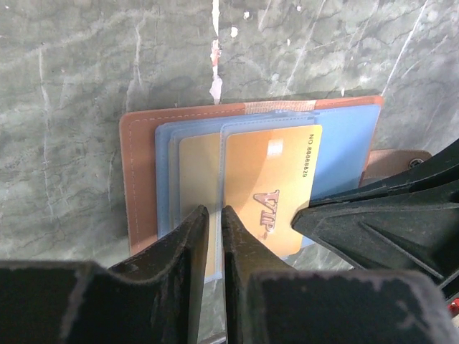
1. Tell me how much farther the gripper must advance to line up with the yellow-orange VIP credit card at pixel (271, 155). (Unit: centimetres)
2.4 centimeters in the pointing direction.
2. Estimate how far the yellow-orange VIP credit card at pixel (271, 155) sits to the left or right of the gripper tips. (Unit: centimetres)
Close to 2.9 centimeters right.
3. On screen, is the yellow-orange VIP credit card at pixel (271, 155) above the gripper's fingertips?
Yes.
